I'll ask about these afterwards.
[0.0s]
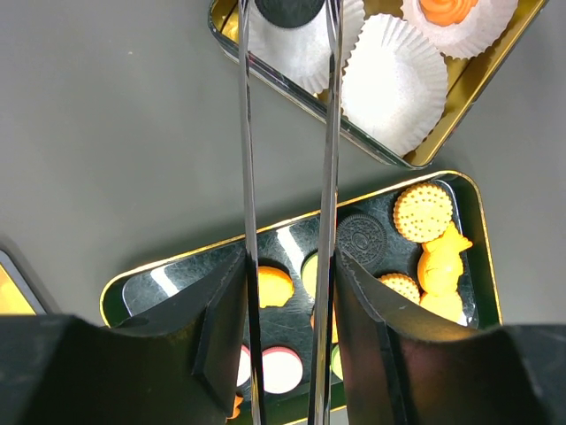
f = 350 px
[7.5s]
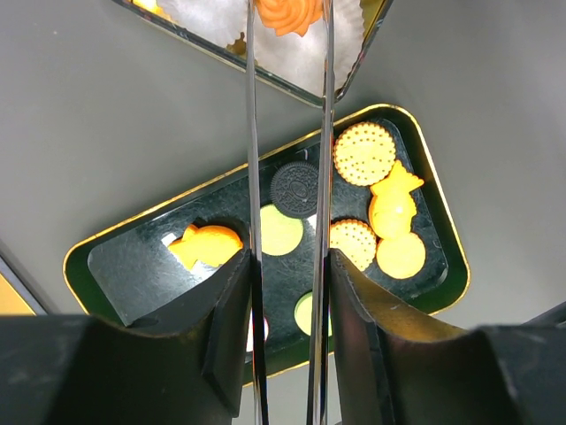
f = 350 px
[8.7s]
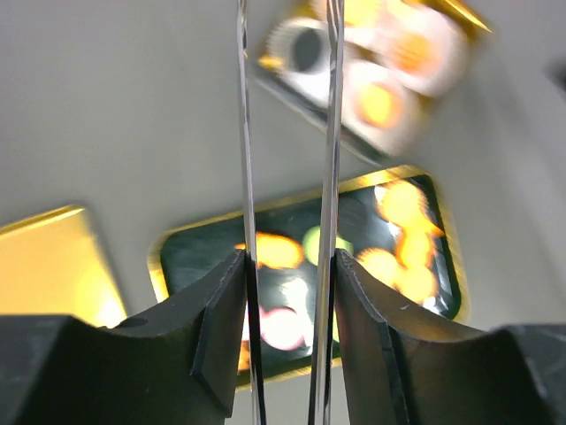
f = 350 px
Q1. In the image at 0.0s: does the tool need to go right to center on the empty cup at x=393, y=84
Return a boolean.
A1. true

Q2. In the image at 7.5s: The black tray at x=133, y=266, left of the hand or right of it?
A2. left

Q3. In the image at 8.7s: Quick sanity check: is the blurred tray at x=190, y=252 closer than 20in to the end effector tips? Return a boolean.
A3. true

